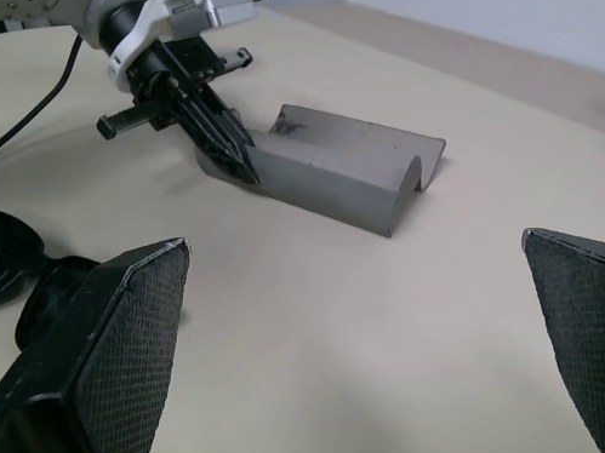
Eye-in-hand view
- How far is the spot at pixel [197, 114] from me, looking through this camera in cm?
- approx. 31.6 cm
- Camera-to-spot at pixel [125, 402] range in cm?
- approx. 6.8 cm
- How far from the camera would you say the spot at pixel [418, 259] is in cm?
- approx. 28.1 cm
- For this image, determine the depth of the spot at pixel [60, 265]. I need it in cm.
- approx. 23.9 cm
